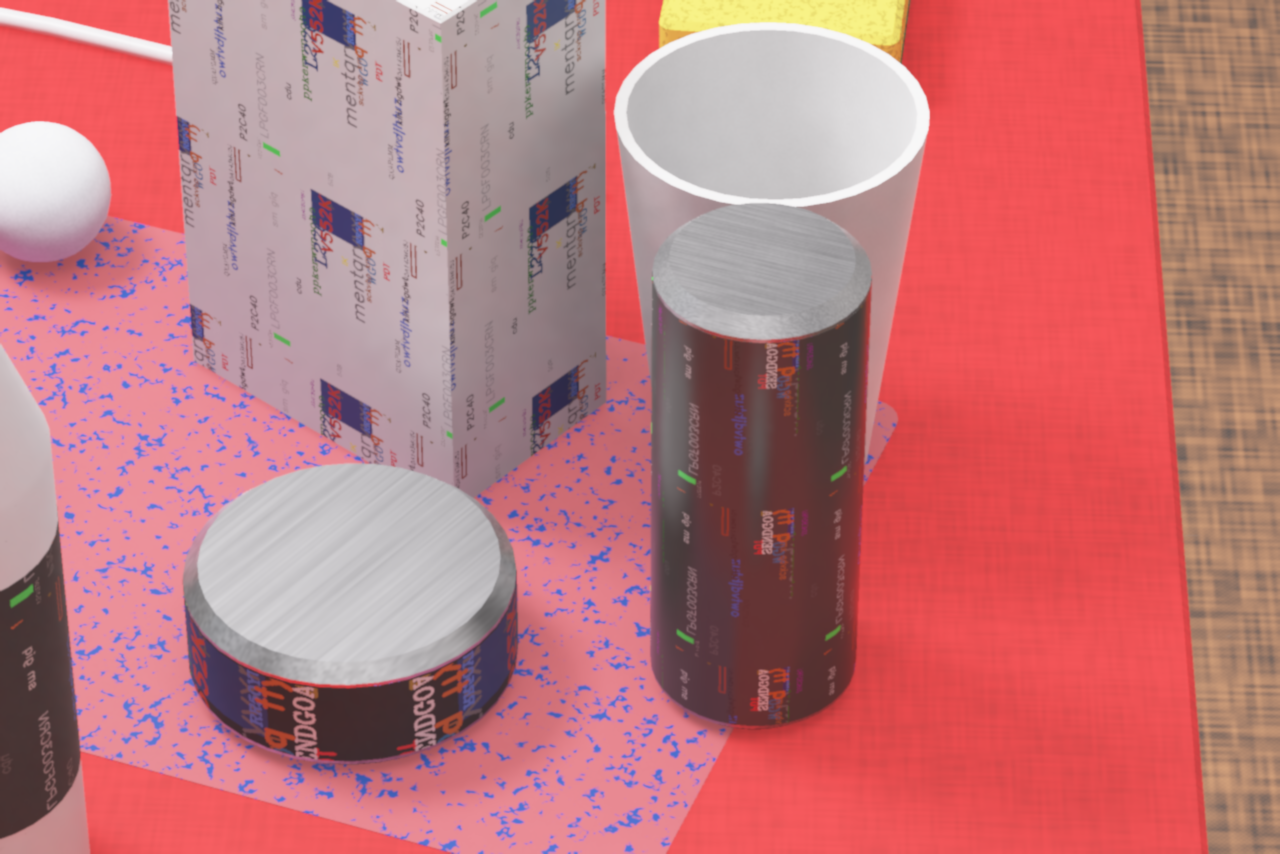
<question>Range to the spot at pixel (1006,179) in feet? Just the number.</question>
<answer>4.7</answer>
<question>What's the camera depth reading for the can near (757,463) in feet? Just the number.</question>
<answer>3.9</answer>
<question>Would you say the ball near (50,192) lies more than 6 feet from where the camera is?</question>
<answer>Nope</answer>
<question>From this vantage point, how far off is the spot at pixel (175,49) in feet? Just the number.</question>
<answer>4.2</answer>
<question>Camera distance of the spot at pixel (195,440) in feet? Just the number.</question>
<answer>4.4</answer>
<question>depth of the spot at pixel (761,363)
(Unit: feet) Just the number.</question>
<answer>3.8</answer>
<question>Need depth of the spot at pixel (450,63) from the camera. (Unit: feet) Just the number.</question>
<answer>4.0</answer>
